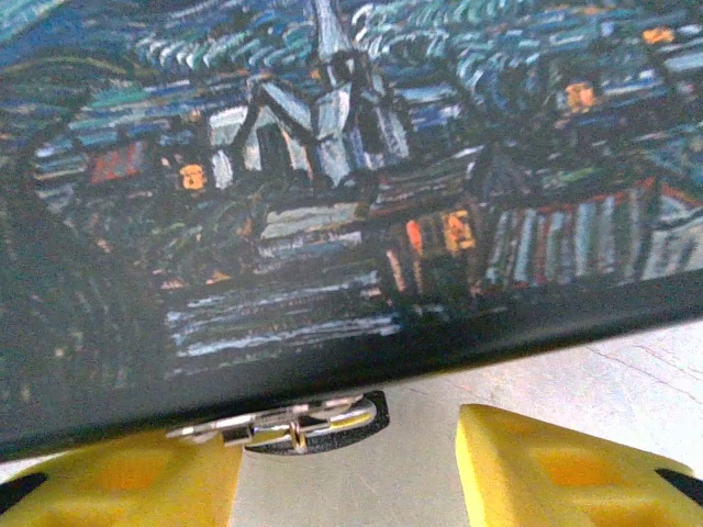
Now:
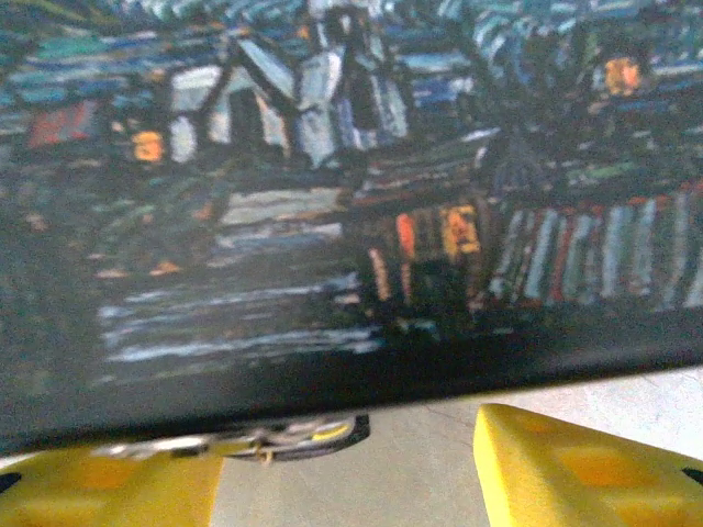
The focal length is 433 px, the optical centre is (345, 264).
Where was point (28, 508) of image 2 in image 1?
moved
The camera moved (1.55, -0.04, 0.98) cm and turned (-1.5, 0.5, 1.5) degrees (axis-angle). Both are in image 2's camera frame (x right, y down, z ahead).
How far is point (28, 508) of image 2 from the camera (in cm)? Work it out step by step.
In image 1: it moved, so can't triangulate
Depth ≈ 5.8 cm
